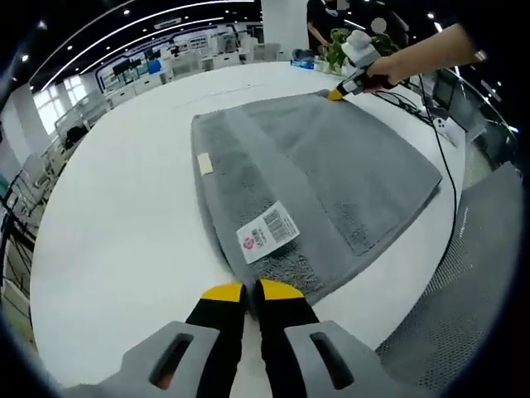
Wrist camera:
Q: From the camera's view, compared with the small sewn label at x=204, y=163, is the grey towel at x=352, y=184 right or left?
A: Right.
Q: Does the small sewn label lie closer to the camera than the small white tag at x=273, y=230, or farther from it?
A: Farther.
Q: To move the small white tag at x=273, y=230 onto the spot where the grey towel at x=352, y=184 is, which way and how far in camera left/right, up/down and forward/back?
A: Right by 9.1 centimetres; up by 4.0 centimetres; forward by 4.3 centimetres.
